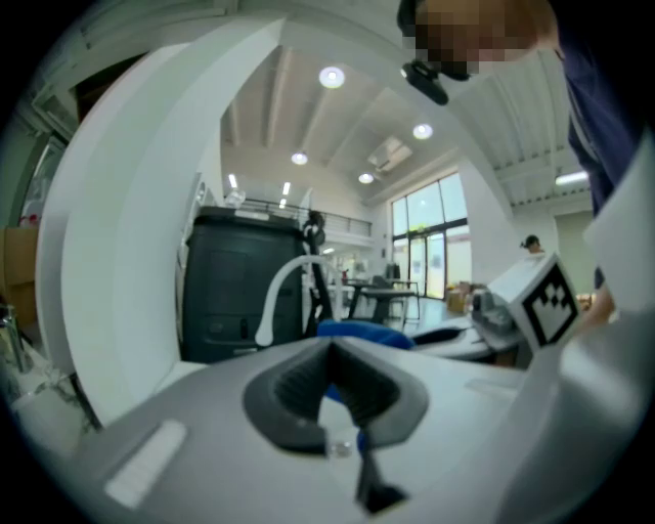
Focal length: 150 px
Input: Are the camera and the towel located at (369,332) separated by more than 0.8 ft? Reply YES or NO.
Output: NO
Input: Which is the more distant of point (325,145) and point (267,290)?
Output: point (325,145)
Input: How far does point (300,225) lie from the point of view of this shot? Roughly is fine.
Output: around 2 ft
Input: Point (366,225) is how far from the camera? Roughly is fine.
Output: around 23 ft
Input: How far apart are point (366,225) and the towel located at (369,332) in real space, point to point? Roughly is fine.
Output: around 24 ft
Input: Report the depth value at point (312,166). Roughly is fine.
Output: around 19 ft
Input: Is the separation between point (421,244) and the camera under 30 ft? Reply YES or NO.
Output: YES
